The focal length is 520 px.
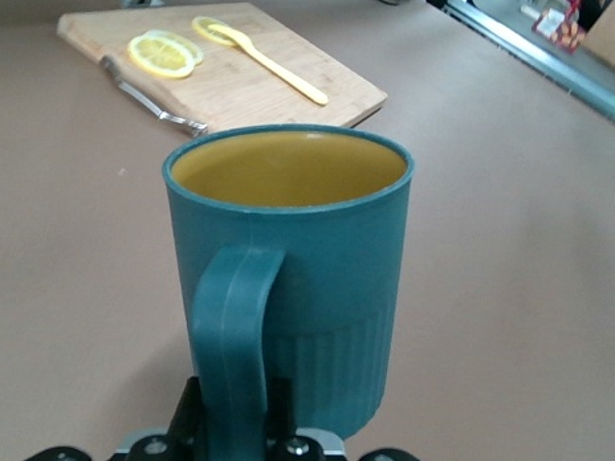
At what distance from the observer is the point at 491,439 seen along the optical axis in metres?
0.329

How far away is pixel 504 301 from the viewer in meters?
0.461

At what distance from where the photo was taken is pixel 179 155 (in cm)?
15.8

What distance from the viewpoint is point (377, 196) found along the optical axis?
0.137 meters

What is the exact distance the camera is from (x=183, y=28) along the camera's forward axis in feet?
1.726

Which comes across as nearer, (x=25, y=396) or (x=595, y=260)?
(x=25, y=396)

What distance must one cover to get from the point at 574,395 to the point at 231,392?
36.5 centimetres

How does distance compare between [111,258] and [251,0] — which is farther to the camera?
[251,0]

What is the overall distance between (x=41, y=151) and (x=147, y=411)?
187 millimetres

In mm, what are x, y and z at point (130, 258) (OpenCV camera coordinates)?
(-103, 17, 292)

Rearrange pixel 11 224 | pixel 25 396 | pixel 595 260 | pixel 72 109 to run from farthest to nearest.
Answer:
pixel 595 260 > pixel 72 109 > pixel 11 224 > pixel 25 396

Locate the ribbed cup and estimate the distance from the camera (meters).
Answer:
(306, 261), 0.136 meters

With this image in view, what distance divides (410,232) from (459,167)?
0.222 meters

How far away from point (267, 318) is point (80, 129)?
278mm

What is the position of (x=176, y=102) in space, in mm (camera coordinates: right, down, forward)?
(-108, -106, 414)

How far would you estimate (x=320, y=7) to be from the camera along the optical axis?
92.1 cm

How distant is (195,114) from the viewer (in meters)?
0.414

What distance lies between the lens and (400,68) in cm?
86.2
